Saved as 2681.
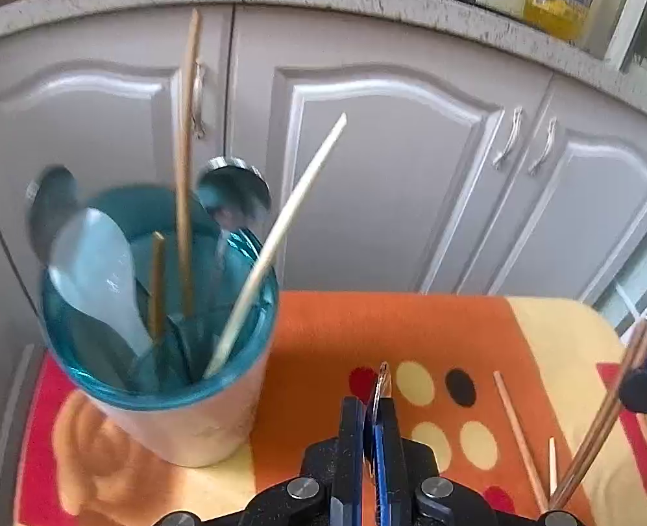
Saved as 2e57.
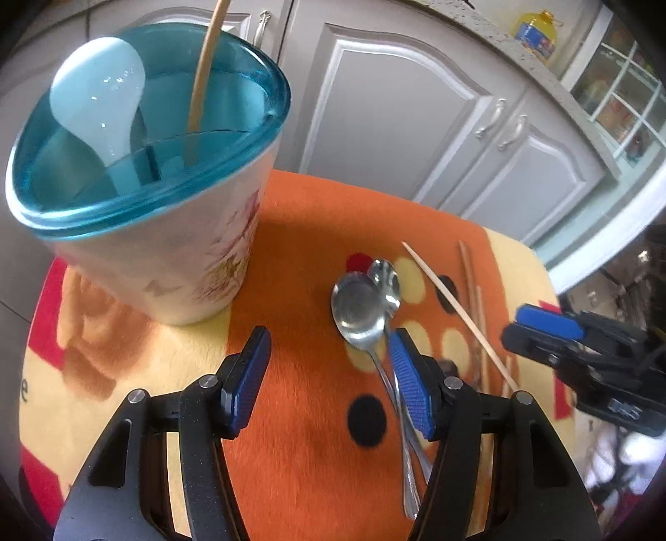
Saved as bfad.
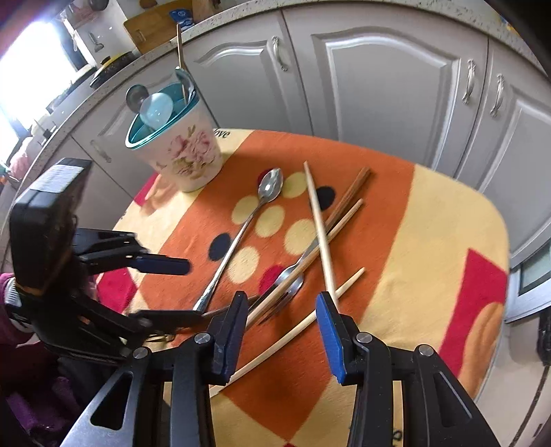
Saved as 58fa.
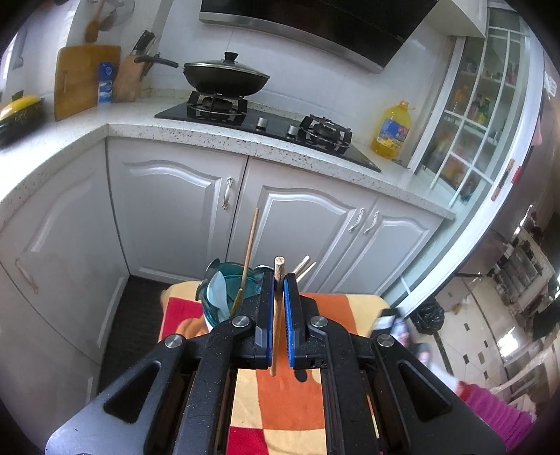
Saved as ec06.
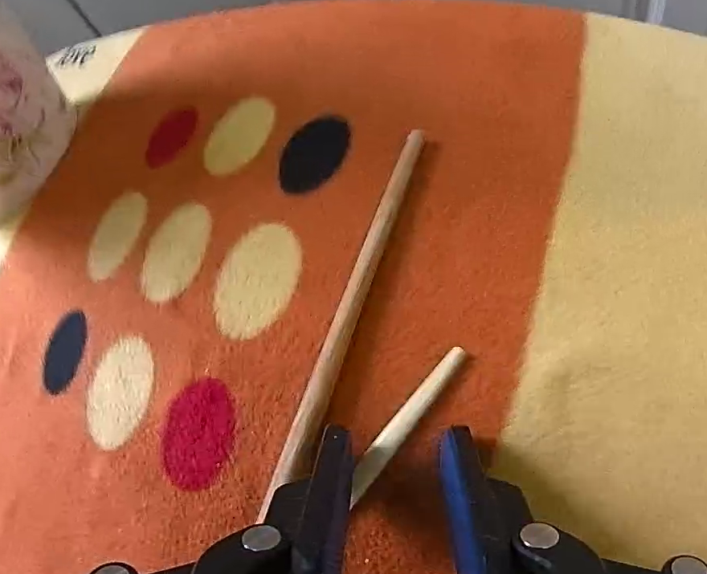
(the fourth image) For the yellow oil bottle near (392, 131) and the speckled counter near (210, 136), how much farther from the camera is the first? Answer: 43.3cm behind.
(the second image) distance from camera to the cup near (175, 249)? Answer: 6.7cm, roughly.
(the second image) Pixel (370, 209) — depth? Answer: 23.3cm or so.
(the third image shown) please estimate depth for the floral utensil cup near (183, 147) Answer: The depth is 22.7cm.
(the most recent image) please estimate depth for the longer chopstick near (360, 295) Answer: Roughly 14.9cm from the viewpoint.
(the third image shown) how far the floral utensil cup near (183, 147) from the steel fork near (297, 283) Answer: 21.1cm or so.
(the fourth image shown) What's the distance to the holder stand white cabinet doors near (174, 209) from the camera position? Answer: 64.6cm from the camera.
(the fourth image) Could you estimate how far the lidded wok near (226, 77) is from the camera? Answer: Looks like 54.3cm.
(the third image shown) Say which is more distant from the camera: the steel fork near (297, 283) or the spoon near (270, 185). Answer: the spoon
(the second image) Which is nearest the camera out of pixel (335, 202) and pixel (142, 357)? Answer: Pixel (142, 357) is closer to the camera.
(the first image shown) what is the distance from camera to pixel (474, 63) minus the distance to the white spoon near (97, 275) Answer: Roughly 28.2cm farther from the camera.
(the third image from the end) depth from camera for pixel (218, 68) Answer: It's 49.8cm away.
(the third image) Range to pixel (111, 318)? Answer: It's about 10.4cm away.
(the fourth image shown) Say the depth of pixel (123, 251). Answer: It's roughly 74.6cm from the lens.
